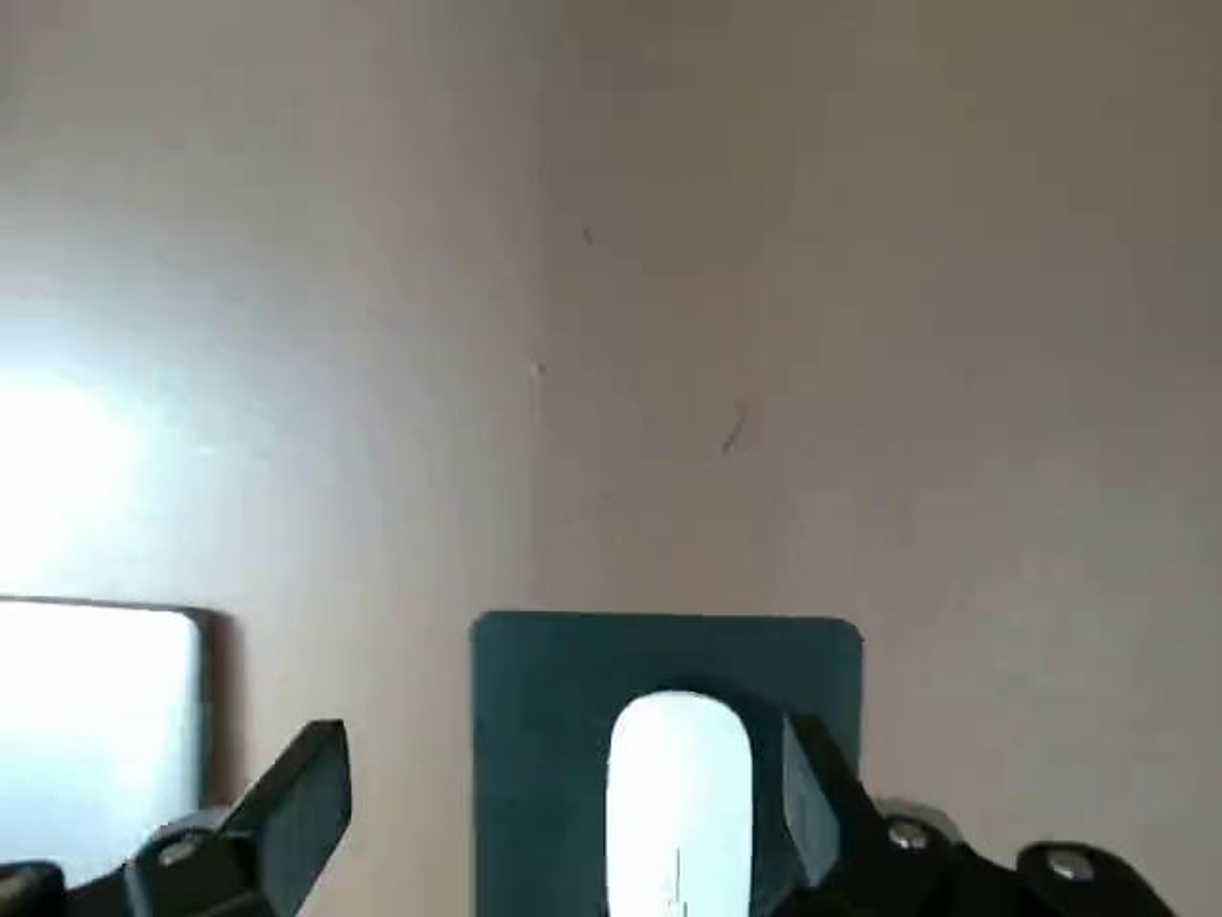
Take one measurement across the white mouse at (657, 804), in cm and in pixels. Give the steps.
Actual span ~ 5.6 cm
Edge pixels: (606, 804), (751, 804)
Span in pixels = 751 - 606 = 145 px
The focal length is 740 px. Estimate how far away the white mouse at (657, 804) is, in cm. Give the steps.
Depth = focal length * actual span / span in pixels = 740 * 5.6 / 145 = 28.6 cm
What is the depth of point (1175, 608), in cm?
29.6
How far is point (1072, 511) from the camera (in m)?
0.30
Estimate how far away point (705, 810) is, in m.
0.28
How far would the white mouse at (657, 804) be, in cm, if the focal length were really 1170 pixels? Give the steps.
Depth = focal length * actual span / span in pixels = 1170 * 5.6 / 145 = 45.2 cm
